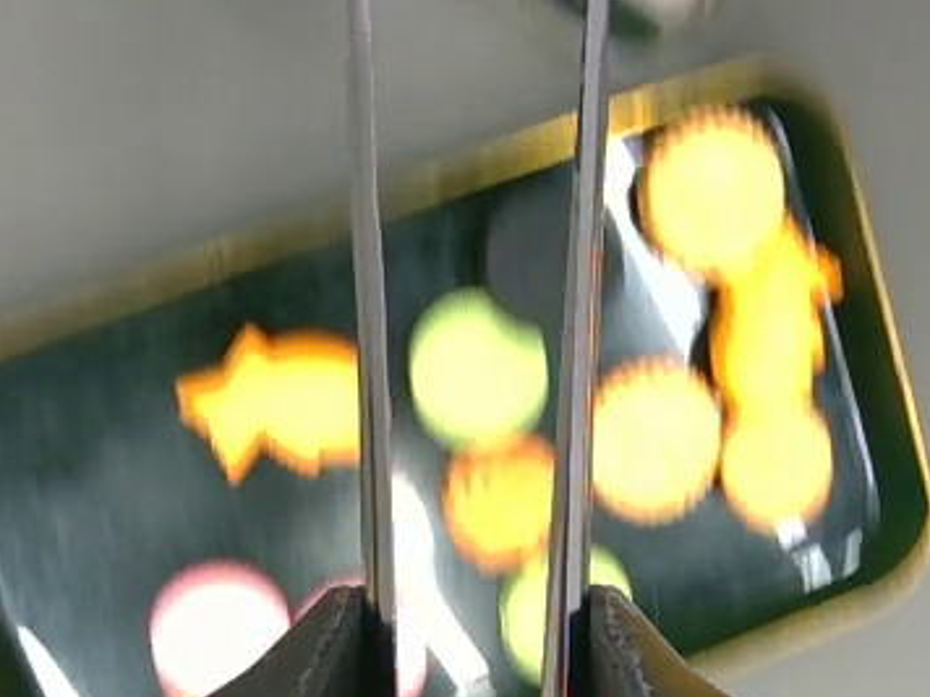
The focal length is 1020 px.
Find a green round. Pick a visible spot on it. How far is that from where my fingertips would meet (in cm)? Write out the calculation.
Where the fingertips would meet: at (474, 613), depth ≈ 14.9 cm
Green round: at (474, 356), depth ≈ 32.7 cm
Ahead = object depth − fingertip depth = 32.7 − 14.9 = 17.8 cm
Right of the fingertips ≈ 0.1 cm
Down from the fingertips ≈ -5.9 cm
Distance = √(ahead² + right² + down²) = √(17.8² + 0.1² + (-5.9)²) = 18.8 cm
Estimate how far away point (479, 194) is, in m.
0.324
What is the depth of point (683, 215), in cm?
32.6
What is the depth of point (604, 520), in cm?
35.1
